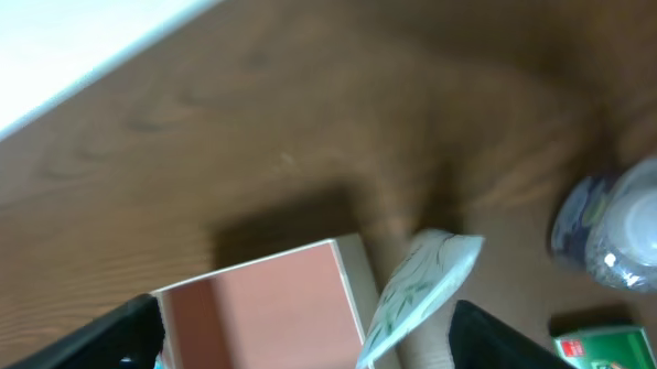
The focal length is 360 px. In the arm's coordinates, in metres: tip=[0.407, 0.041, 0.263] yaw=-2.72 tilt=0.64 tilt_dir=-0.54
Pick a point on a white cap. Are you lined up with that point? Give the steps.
White cap: at (631, 216)
Where the gripper would land if it went straight down: (412, 254)
Gap right in the picture ≈ 0.124 m
Gap up in the picture ≈ 0.032 m
Picture right, in the arm's axes = (cos(yaw), sin(yaw)) = (cos(-2.72), sin(-2.72)) = (-0.912, -0.409)
Picture up, in the arm's axes = (-sin(yaw), cos(yaw)) = (0.409, -0.912)
Move = gap right * picture right + gap up * picture up = 0.124 * (-0.912, -0.409) + 0.032 * (0.409, -0.912) = (-0.100, -0.080) m
Target = tip + move = (0.407, 0.041) + (-0.100, -0.080) = (0.307, -0.039) m
Length of the move = sqrt((-0.100)^2 + (-0.080)^2) = 0.128 m
Lined up (within 0.02 m)? 0.128 >= 0.02, so no
